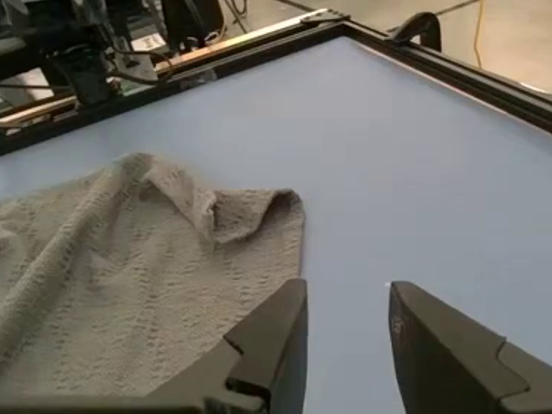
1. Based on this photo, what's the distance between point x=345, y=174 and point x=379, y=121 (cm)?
11 centimetres.
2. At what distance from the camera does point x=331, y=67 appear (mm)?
691 millimetres.
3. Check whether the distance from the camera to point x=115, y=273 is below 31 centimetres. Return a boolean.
False
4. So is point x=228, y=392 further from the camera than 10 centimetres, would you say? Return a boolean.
False
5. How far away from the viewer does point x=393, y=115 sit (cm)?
56 centimetres.
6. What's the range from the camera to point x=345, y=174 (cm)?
48 centimetres.
